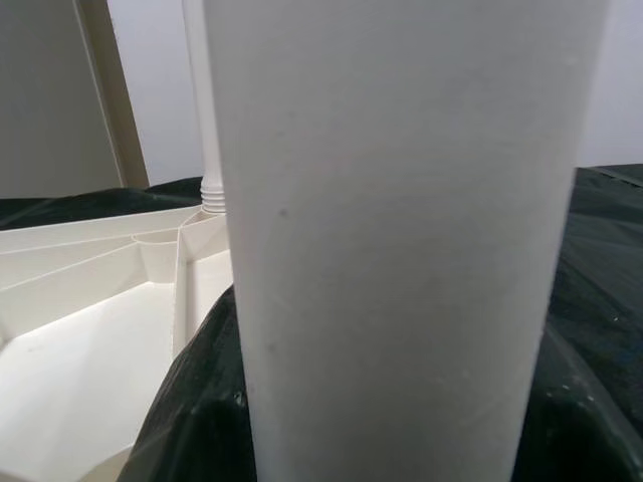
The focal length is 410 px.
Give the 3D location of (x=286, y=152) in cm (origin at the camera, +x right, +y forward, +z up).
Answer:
(-0.4, 4.9, 1.0)

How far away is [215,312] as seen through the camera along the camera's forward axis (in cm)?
7.1

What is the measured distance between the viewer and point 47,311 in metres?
0.263

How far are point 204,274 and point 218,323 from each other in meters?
0.224

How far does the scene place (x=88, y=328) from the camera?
0.248 meters

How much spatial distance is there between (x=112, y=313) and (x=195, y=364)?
234 millimetres

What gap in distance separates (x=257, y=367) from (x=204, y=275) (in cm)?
23.4

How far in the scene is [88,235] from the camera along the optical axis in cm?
29.2

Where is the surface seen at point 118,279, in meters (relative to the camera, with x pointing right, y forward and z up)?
(-0.144, 0.287, -0.031)

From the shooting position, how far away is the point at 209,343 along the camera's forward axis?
65 mm

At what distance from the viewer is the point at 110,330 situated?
24.5 cm

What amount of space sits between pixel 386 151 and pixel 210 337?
0.041 metres

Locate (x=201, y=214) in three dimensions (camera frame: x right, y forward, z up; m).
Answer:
(-0.096, 0.323, 0.017)

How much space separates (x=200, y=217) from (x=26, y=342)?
5.44 inches

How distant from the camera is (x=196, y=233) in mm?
307

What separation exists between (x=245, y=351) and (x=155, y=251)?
26.4 cm

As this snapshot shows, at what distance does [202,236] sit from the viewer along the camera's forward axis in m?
0.308

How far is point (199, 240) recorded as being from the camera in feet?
1.005
